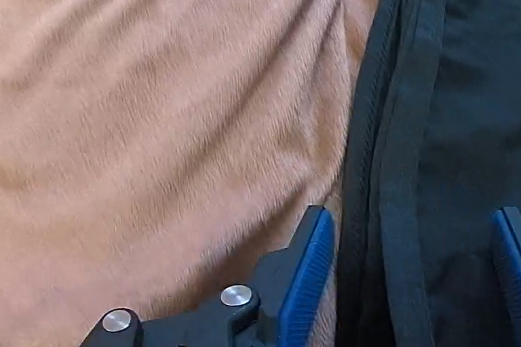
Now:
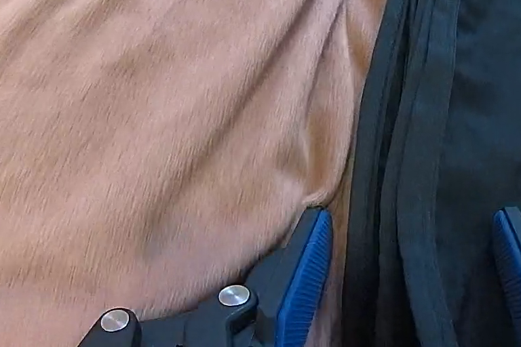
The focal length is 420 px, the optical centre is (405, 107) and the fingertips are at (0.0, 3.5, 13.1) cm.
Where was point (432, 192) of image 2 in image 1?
[414, 166]
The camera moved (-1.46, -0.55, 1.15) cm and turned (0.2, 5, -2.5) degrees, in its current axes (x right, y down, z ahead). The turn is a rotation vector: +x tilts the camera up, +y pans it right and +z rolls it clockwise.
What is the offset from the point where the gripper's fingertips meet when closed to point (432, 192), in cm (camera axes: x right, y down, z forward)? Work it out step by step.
Same point in image 1: (414, 166)
Lens distortion: small
Without the rotation = (414, 166) rotated by (-0.2, -5, 2.5) degrees = (375, 167)
Parallax in x = 375 - 432 = -57 px
Pixels from centre = 375 - 405 = -30 px
Depth = (focal length · move right - pixels from centre · move ahead) / parallax = (420 · (-1.46) - (-30) · 1.15) / (-57) = (-613.2 - (-34.5)) / (-57) = -578.7 / (-57) = 10.2 cm
Right of the camera = (x - centre x) · depth / focal length = (432 - 405) · 10.2 / 420 = 0.7 cm
Down from the camera = (y - centre y) · depth / focal length = (192 - 107) · 10.2 / 420 = 2.1 cm
Offset = (right, down, depth) - fingertips = (0.7, 2.1, 10.2) - (0.0, 3.5, 13.1) = (0.7, -1.4, -2.9) cm
Would closing now pinch that exact spot? no
